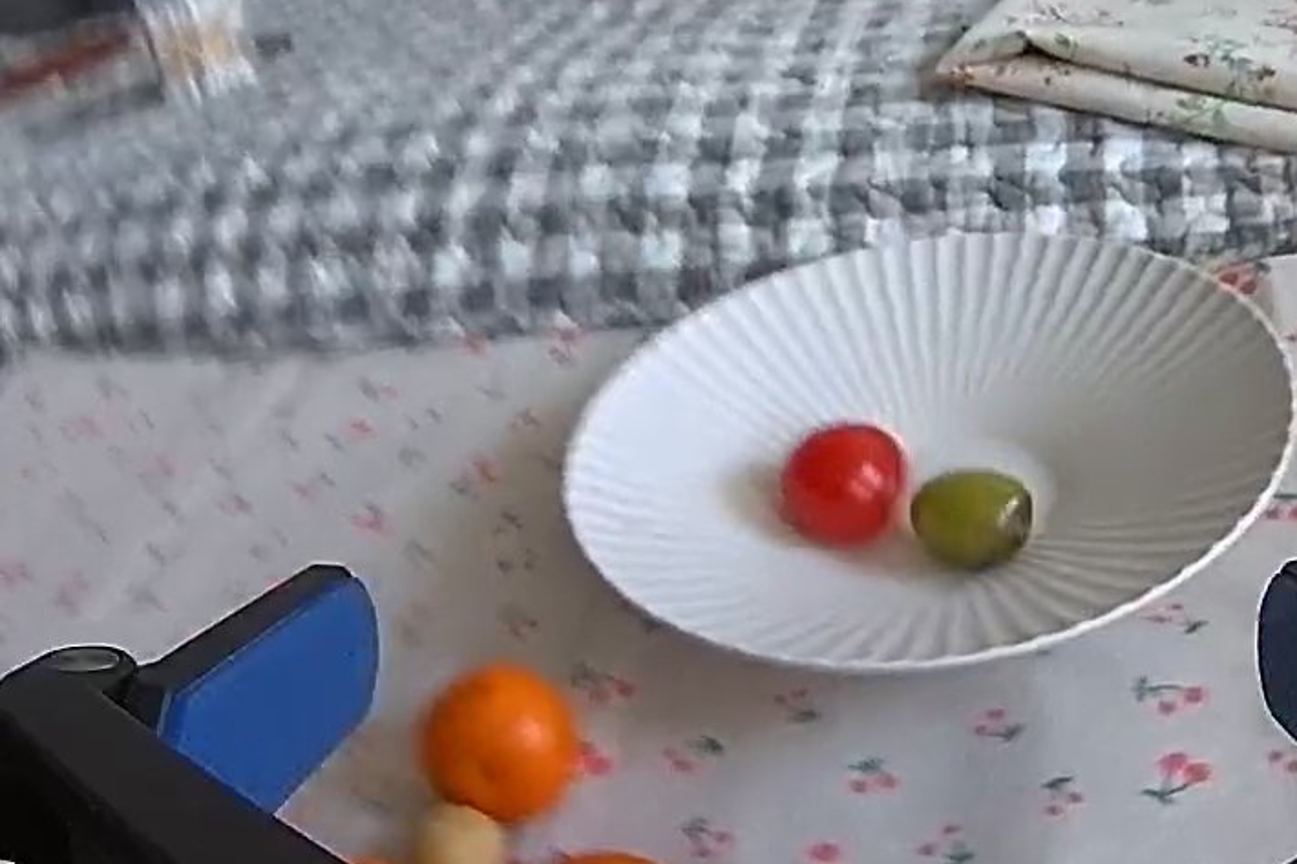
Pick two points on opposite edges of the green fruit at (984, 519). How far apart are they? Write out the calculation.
True span ~ 3.3 cm
Edges: (912, 519), (1031, 519)
Apparent span = 1031 - 912 = 119 px
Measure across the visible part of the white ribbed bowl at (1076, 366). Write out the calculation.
True span ~ 21.1 cm
Edges: (568, 514), (1294, 393)
Apparent span = sqrt((1294 - 568)**2 + (514 - 393)**2) = 736 px
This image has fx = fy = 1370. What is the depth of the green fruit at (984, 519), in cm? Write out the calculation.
Distance = focal length * true span / apparent span = 1370 * 3.3 / 119 = 38.0 cm
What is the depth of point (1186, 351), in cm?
41.8
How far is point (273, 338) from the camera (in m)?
0.58
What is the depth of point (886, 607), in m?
0.36
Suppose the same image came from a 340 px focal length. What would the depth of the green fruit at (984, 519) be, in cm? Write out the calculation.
Distance = focal length * true span / apparent span = 340 * 3.3 / 119 = 9.4 cm
